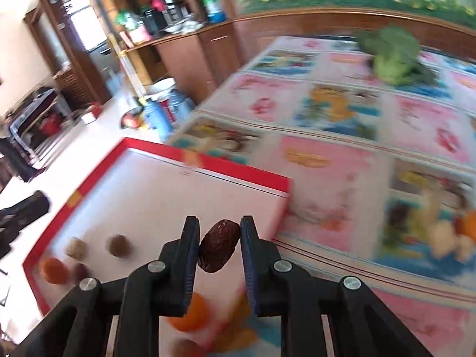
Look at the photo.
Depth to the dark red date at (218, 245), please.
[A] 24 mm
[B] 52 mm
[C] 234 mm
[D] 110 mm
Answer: D
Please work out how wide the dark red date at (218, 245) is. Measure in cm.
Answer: 1.7 cm.
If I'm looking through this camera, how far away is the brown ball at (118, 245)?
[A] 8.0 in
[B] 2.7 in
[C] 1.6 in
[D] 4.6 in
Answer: A
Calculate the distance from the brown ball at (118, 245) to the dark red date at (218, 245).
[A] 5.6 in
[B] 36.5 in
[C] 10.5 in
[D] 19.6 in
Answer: A
